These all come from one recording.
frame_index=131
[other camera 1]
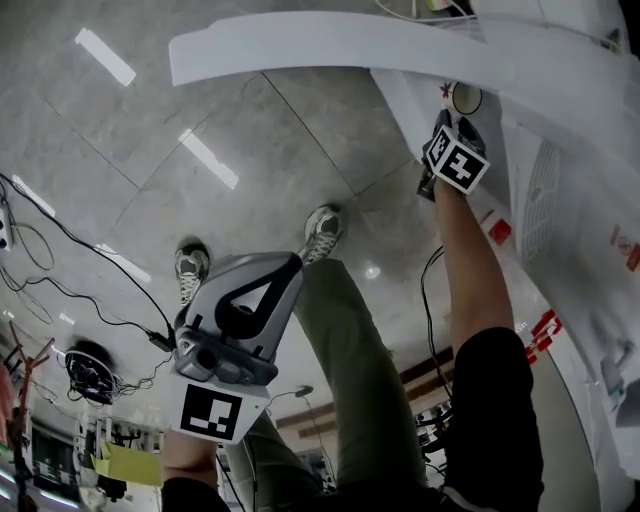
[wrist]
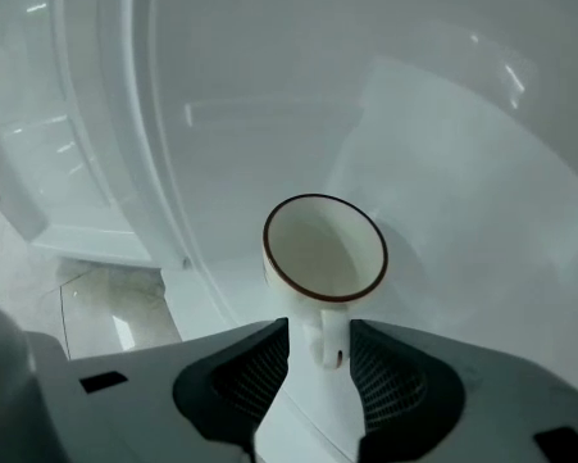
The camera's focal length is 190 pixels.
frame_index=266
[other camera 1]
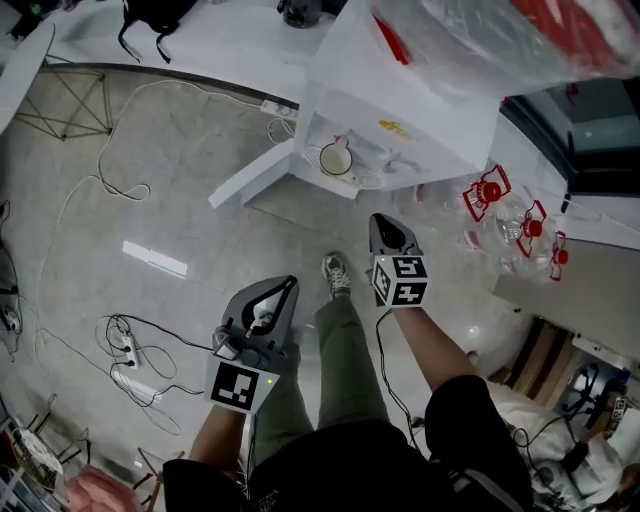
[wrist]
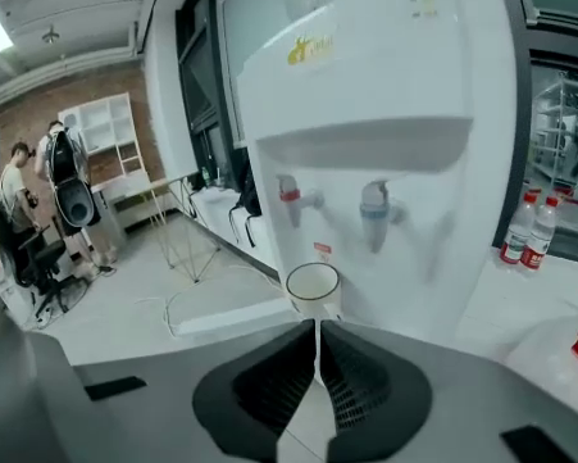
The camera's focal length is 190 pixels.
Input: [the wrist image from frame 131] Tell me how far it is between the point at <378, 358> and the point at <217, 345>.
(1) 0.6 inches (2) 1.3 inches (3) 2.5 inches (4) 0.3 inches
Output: 3
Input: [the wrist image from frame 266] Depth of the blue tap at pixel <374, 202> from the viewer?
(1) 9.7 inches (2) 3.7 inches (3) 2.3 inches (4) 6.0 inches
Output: 4
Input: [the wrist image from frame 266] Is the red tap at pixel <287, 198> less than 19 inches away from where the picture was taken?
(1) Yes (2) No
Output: 1
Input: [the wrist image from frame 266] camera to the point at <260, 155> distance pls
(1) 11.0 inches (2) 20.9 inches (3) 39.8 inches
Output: 1
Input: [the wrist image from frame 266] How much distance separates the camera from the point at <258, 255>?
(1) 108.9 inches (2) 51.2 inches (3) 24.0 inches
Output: 2
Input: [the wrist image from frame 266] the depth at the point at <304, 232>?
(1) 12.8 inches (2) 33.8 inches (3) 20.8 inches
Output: 1
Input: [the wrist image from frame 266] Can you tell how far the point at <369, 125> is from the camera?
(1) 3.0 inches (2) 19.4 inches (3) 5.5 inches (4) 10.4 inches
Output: 3
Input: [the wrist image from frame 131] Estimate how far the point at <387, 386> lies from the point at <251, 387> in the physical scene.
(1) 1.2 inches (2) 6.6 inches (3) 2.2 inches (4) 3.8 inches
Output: 3
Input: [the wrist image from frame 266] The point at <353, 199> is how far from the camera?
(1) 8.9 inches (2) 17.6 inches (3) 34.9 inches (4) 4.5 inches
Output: 1
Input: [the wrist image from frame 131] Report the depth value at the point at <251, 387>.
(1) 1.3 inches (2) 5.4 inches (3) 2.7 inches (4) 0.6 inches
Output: 3
